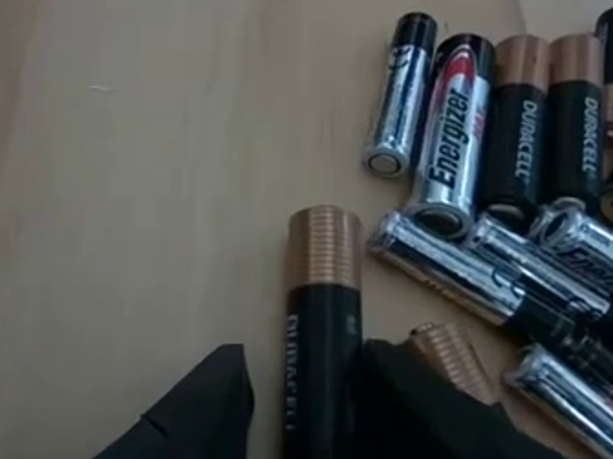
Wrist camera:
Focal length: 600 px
quick q: pixel (202, 105) under 8.2 centimetres from the cam? Format: JSON -> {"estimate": false}
quick q: pixel (418, 317) under 9 centimetres from the cam? Format: JSON -> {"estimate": false}
quick q: pixel (48, 97) under 4.9 centimetres from the cam? Format: JSON -> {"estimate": false}
quick q: pixel (511, 373) under 27 centimetres from the cam? Format: JSON -> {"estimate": true}
quick q: pixel (354, 55) under 6 centimetres from the cam? Format: JSON -> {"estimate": false}
quick q: pixel (59, 114) under 20 centimetres from the cam? Format: JSON -> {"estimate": true}
Depth estimate for pixel (229, 191), please. In cm, please. Format: JSON -> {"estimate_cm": 12}
